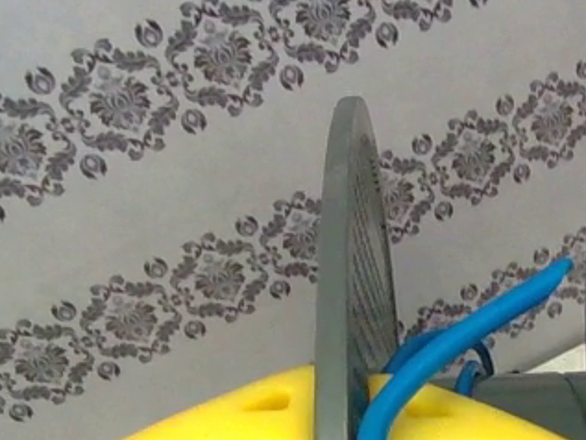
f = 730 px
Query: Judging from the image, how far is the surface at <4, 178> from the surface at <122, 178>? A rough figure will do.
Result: 6 cm.
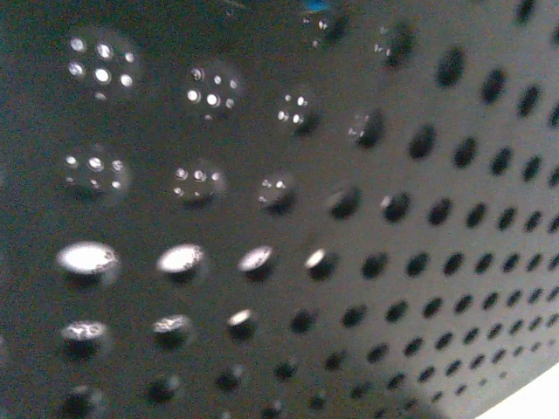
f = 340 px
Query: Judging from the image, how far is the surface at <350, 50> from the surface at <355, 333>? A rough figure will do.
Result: 4 cm.
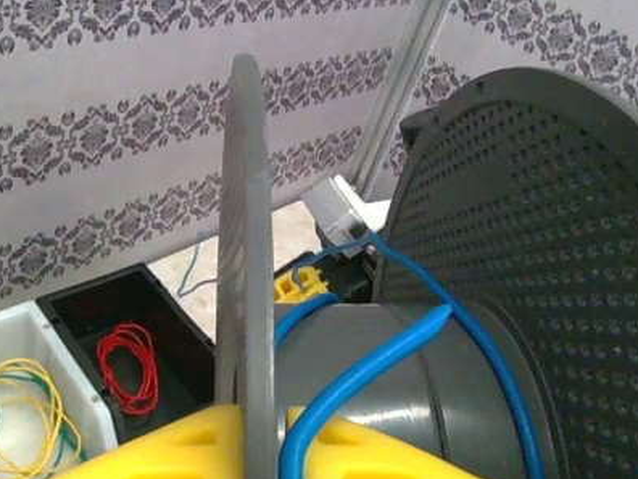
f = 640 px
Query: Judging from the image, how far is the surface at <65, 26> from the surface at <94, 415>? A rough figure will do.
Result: 32 cm.
